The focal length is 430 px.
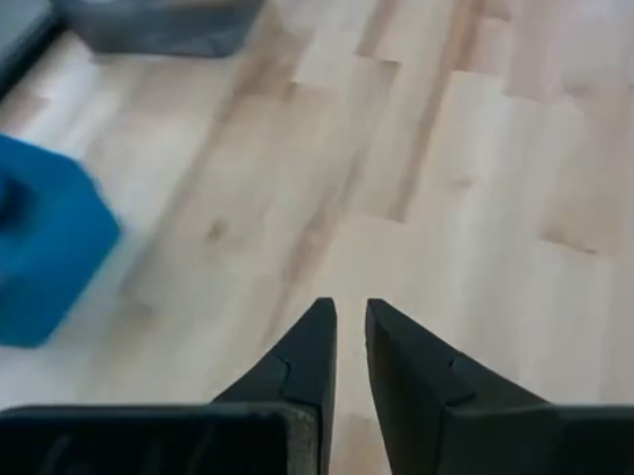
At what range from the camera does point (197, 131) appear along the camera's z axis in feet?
1.194

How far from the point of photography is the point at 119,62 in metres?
0.422

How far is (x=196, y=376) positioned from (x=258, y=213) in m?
0.122

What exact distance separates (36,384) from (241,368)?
13.8 centimetres

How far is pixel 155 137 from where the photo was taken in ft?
1.203

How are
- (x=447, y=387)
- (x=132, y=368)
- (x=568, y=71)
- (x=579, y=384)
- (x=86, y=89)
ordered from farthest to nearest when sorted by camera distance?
1. (x=86, y=89)
2. (x=568, y=71)
3. (x=132, y=368)
4. (x=579, y=384)
5. (x=447, y=387)

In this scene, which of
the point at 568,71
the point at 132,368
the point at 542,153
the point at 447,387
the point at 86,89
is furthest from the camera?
the point at 86,89

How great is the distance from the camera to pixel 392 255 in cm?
28.7

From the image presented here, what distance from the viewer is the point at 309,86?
0.374 meters

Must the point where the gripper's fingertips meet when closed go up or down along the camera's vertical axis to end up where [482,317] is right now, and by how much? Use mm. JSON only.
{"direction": "down", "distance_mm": 29}

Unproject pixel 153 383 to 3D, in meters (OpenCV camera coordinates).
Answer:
(-0.103, 0.092, 0.267)

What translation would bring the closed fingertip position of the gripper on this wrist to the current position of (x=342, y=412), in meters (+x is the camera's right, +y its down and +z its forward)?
(0.006, 0.081, 0.136)

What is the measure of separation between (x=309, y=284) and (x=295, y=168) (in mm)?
98

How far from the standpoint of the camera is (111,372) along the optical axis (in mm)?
273

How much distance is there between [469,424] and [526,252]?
253mm

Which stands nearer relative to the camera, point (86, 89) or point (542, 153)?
point (542, 153)

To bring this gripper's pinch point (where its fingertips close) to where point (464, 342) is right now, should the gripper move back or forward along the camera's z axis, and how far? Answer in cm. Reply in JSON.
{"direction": "forward", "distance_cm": 14.5}

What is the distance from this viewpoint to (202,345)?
0.275m

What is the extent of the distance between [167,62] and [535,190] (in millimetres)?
347

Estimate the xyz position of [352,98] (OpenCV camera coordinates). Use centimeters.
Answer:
(2.9, -11.7, 36.1)

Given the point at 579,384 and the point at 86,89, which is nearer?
the point at 579,384

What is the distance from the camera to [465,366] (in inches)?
2.75

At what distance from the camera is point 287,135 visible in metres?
0.350

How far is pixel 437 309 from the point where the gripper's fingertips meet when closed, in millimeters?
172

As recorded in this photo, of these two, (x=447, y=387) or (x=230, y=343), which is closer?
(x=447, y=387)

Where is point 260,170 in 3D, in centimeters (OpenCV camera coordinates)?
(-4.4, -5.2, 33.5)

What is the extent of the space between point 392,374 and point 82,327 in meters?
0.275
